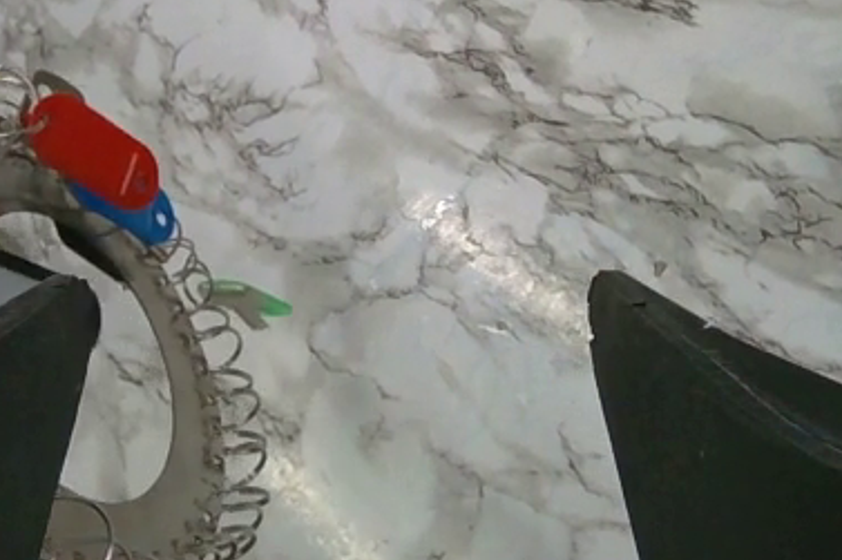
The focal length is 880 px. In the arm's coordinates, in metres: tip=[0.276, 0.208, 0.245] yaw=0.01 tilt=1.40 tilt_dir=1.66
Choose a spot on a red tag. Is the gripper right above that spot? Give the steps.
Red tag: at (79, 141)
Where the gripper would land: (594, 499)
Gap right in the image ≈ -0.086 m
Gap up in the image ≈ 0.066 m
Image right, in the arm's axes = (cos(yaw), sin(yaw)) = (cos(0.01), sin(0.01)) = (1.000, 0.010)
Image up, in the arm's axes = (-sin(yaw), cos(yaw)) = (-0.010, 1.000)
Move = gap right × image right + gap up × image up = -0.086 × (1.000, 0.010) + 0.066 × (-0.010, 1.000) = (-0.087, 0.065) m
New position = tip + move = (0.276, 0.208) + (-0.087, 0.065) = (0.189, 0.273) m
Length of the move = √((-0.087)² + 0.065²) = 0.109 m
Lined up (within 0.02 m)? 0.109 ≥ 0.02, so no
